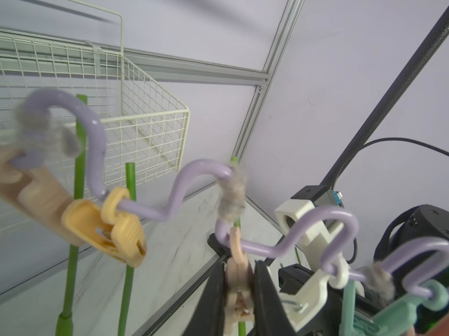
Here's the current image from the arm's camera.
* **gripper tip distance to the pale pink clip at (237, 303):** 0.013 meters
